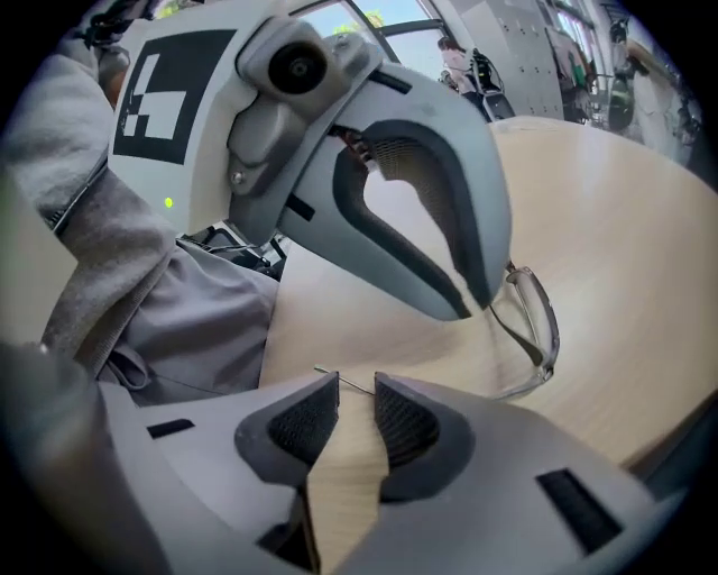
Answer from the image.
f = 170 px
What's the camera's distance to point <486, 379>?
0.101 metres.
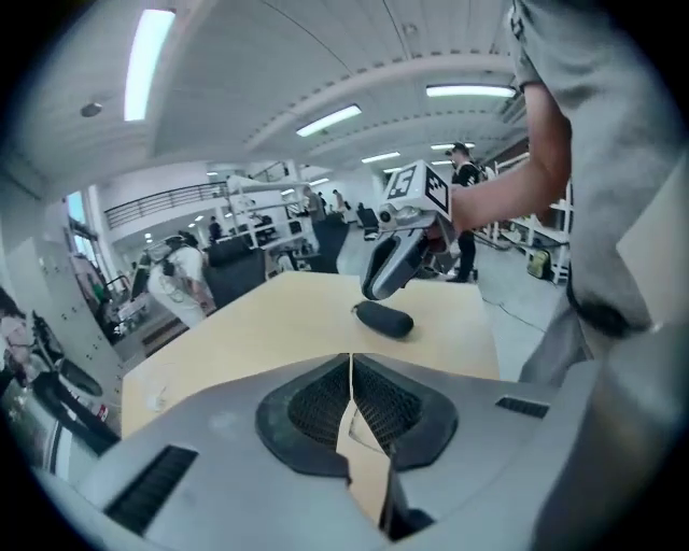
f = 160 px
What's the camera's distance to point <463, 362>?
0.293 metres.
